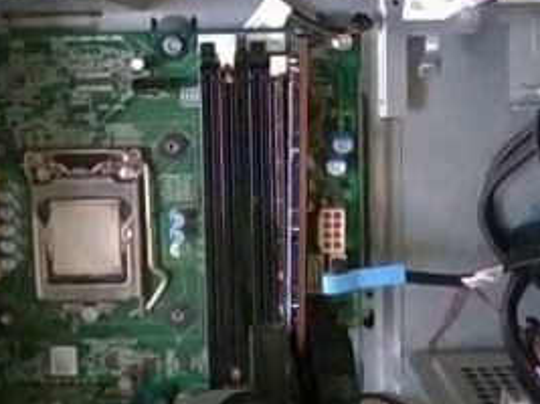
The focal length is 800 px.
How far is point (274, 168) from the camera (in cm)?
33.8
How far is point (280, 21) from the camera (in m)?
0.34
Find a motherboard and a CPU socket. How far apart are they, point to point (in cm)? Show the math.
Motherboard: pixel (43, 200), depth ≈ 34.2 cm
CPU socket: pixel (87, 194), depth ≈ 34.3 cm
Gap across the image ≈ 1.9 cm
Depth gap = 34.3 - 34.2 = 0.1 cm
Straight-line distance = √(gap across the image² + depth gap²) = √(1.9² + 0.1²) = 1.9 cm
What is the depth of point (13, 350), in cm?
35.4
